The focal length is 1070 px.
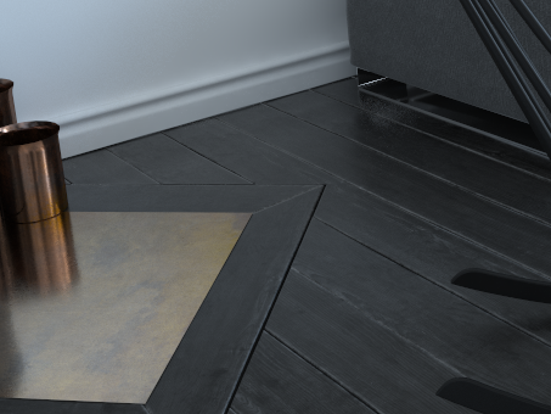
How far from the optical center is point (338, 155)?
9.23 ft

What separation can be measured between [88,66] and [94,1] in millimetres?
180

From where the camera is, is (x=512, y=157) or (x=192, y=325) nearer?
(x=192, y=325)

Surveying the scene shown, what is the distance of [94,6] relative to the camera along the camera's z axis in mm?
2902

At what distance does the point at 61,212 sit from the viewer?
8.64ft

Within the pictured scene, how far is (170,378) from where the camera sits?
193 centimetres

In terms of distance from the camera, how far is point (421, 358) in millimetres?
1909

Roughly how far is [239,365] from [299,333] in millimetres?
140

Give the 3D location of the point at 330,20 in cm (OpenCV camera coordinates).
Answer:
(17, -59, 334)

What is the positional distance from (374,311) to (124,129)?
1219mm

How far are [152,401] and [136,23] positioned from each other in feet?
4.59

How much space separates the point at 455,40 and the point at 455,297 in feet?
3.11

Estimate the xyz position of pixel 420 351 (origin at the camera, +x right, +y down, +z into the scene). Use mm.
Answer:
(253, 247, 1931)

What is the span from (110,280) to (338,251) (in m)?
0.48

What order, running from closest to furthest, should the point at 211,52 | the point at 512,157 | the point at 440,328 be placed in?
the point at 440,328, the point at 512,157, the point at 211,52

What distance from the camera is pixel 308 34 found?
10.9 ft

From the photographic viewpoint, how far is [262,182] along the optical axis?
2.70 metres

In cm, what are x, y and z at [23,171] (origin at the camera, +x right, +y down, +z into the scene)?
(-59, -9, 254)

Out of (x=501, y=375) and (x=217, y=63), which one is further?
(x=217, y=63)

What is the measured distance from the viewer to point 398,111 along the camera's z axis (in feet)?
10.1

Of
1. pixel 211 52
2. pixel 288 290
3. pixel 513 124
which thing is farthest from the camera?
pixel 211 52

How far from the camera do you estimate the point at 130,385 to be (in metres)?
1.92

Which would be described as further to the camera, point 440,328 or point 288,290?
point 288,290
